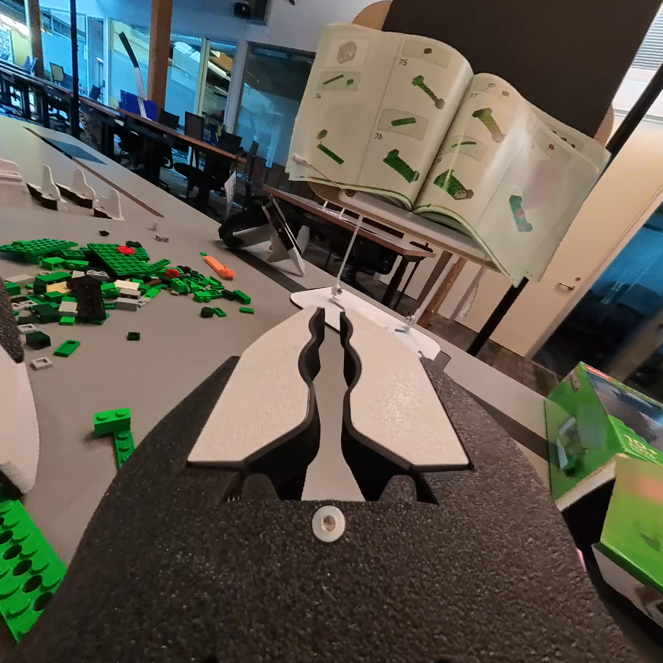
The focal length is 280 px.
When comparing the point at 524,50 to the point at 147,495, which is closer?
the point at 147,495

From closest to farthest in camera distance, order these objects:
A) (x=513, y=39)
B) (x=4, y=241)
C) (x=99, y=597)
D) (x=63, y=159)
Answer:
(x=99, y=597) → (x=4, y=241) → (x=513, y=39) → (x=63, y=159)

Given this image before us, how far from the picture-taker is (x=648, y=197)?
99.92 inches

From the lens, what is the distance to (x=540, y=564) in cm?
4.8

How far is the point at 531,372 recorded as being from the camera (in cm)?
295.5

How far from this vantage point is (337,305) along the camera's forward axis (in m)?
0.460

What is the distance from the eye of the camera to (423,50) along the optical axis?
0.310 m

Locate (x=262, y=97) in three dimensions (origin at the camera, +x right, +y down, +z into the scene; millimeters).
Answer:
(-1171, -3982, 4727)

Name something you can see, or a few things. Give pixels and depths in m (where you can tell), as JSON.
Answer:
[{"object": "open instruction booklet", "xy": [412, 125], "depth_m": 0.315}, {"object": "set boxes", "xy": [609, 448]}]

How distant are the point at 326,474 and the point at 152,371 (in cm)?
14.9

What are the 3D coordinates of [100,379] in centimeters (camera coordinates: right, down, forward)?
(-15.6, 3.2, 18.8)

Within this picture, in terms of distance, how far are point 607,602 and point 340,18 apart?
5523 mm

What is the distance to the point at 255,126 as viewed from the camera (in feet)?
16.223

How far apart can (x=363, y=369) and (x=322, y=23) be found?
5615 mm

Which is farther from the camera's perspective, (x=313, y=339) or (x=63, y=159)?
(x=63, y=159)

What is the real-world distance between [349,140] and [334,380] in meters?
0.286

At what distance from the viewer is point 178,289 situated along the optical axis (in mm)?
313

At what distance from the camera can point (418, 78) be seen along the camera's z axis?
312 millimetres
